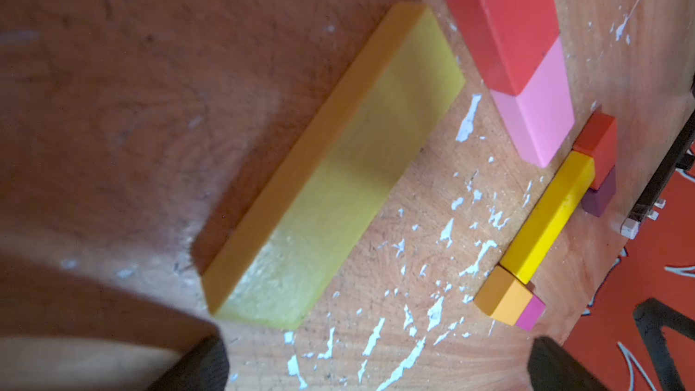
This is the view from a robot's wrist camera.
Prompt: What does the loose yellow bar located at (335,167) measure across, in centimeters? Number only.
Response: 3.1

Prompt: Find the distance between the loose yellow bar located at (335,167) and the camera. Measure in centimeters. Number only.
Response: 8.1

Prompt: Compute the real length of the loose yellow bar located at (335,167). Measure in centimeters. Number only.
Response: 9.0

